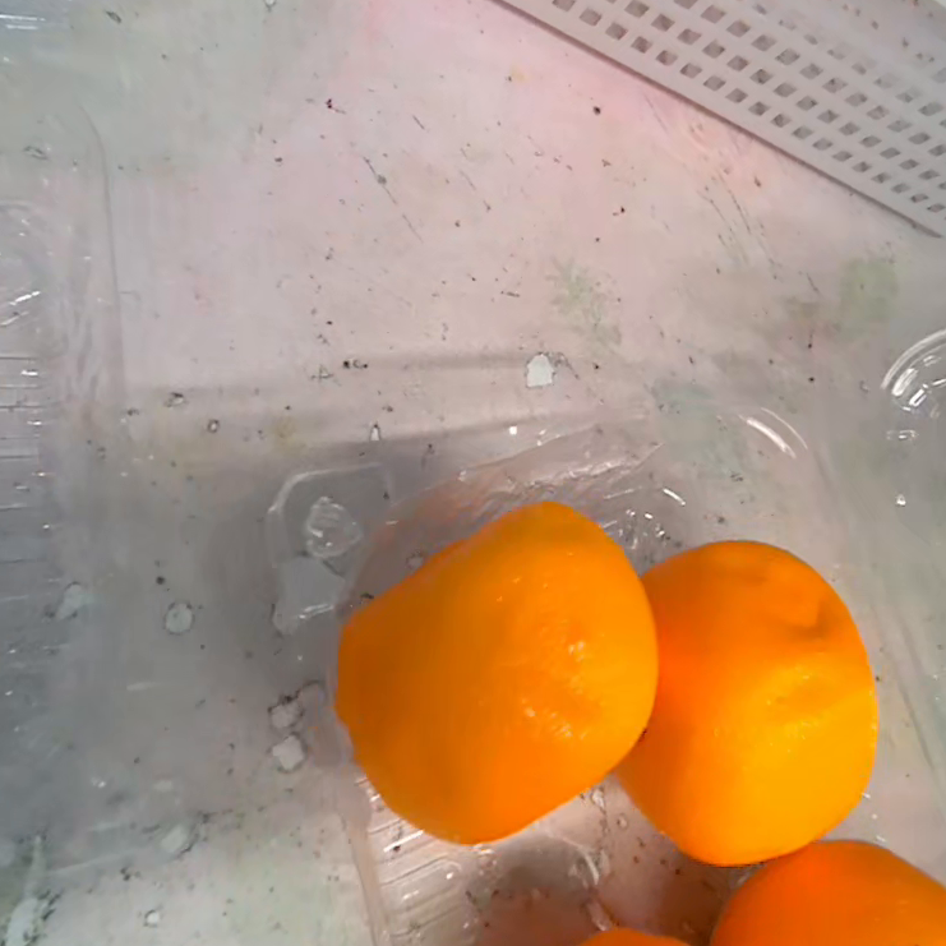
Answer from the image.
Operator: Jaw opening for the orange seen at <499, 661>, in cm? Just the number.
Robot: 7.0
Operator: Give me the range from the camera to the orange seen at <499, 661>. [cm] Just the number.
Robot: 17.2
